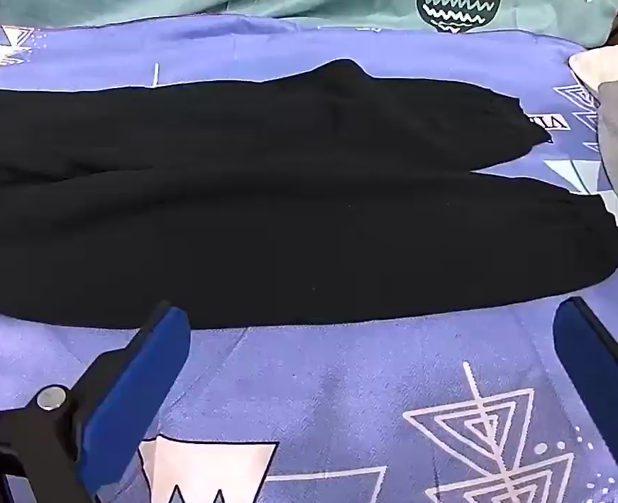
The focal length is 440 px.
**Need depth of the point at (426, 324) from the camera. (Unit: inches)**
11.6 in

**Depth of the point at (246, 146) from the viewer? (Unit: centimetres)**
40.9 cm

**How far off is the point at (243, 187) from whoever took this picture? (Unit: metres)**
0.355 m

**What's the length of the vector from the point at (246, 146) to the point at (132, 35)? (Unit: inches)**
13.0 in

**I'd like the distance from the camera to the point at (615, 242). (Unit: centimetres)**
33.6 cm

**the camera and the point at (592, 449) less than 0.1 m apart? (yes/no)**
no

